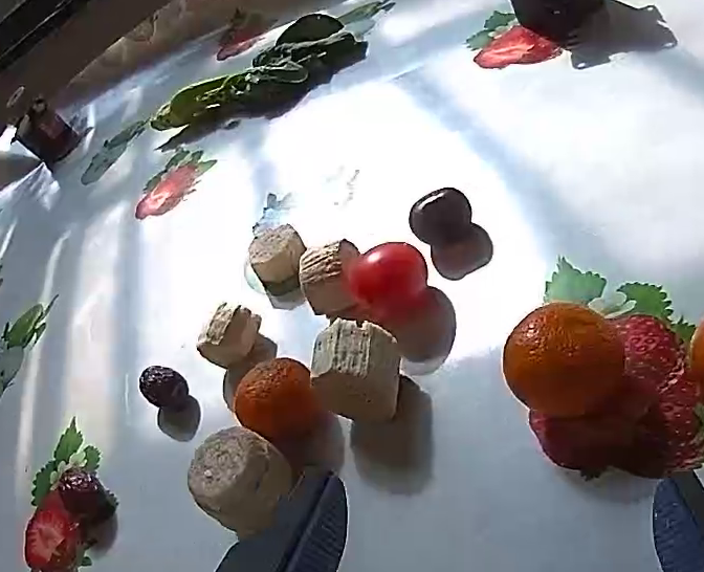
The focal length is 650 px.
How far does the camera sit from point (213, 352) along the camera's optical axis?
0.268 metres

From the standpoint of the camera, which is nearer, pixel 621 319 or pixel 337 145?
pixel 621 319

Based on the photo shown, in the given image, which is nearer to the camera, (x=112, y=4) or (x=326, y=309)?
(x=326, y=309)

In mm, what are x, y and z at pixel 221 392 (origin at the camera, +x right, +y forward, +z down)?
(-58, 274, 45)

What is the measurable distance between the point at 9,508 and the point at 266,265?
20.1cm

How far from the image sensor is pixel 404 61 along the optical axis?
0.406 m

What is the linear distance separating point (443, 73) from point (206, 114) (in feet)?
0.747

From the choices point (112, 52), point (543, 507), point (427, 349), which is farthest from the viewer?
point (112, 52)

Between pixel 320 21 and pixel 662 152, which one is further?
pixel 320 21

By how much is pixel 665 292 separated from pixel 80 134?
2.359 ft

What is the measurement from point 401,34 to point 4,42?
147.3 cm

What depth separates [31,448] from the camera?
1.078 ft

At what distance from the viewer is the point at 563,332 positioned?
0.171 meters

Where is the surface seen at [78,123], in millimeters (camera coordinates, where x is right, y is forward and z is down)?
(-354, 746, -202)

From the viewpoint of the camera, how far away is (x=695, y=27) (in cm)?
28.8

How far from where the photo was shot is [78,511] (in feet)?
0.840

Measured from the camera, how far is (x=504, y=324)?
220mm

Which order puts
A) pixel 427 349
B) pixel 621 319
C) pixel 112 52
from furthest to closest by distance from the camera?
pixel 112 52 > pixel 427 349 > pixel 621 319

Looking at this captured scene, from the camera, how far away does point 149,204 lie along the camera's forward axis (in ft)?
1.477

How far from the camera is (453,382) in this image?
215mm

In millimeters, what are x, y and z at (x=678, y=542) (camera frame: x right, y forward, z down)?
(54, 92, 44)

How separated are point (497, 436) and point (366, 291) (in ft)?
0.248

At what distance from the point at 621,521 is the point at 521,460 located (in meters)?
0.038
